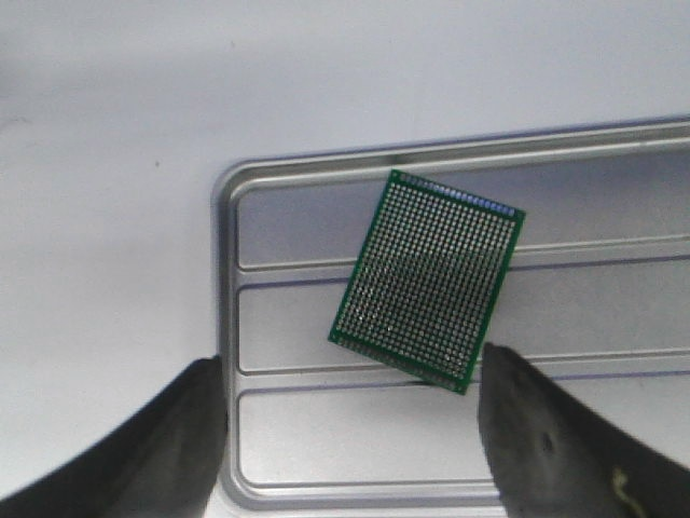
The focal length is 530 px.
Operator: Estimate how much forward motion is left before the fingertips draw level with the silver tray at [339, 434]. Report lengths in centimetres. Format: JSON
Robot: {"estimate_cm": 7.4}
